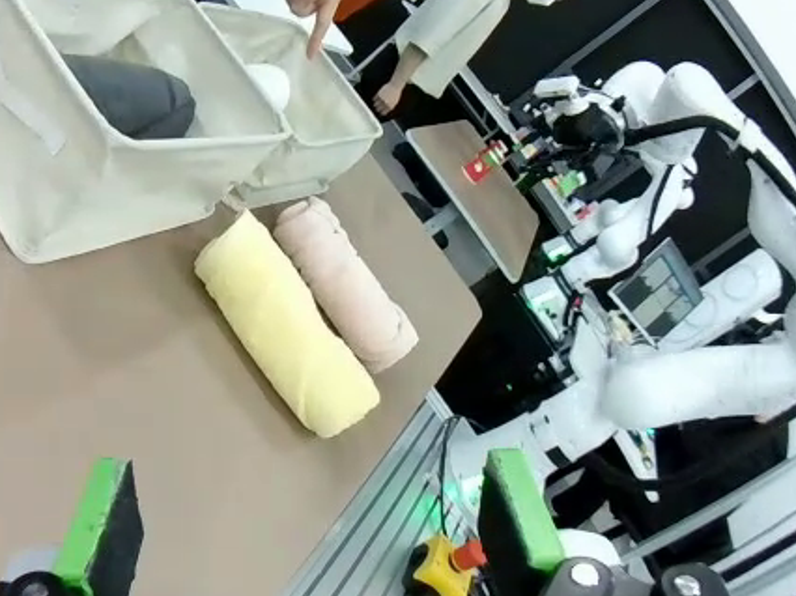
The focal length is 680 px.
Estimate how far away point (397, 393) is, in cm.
80.6
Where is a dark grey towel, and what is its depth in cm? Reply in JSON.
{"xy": [139, 96], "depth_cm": 60.5}
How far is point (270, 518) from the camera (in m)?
0.529
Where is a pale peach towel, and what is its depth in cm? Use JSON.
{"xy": [346, 281], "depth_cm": 75.4}
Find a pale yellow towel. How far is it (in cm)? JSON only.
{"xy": [283, 324], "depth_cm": 60.5}
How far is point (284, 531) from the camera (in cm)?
53.4
